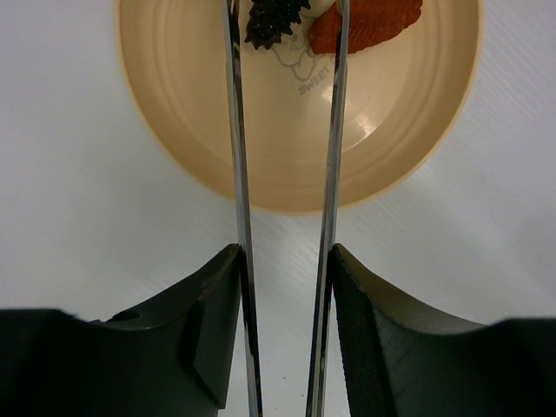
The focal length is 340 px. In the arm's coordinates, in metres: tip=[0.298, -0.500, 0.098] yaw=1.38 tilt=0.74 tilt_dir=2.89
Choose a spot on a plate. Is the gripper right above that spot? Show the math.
Plate: at (410, 82)
Where the gripper would land: (280, 221)
Gap right in the picture ≈ 0.082 m
Gap up in the picture ≈ 0.088 m
Picture right, in the arm's axes = (cos(yaw), sin(yaw)) = (cos(1.38), sin(1.38)) = (0.190, 0.982)
Picture up, in the arm's axes = (-sin(yaw), cos(yaw)) = (-0.982, 0.190)
Move = gap right × picture right + gap up × picture up = 0.082 × (0.190, 0.982) + 0.088 × (-0.982, 0.190) = (-0.071, 0.097) m
Goal = tip + move = (0.298, -0.500) + (-0.071, 0.097) = (0.227, -0.403) m
Distance to move = √((-0.071)² + 0.097²) = 0.120 m
Lined up (within 0.02 m)? 0.120 ≥ 0.02, so no
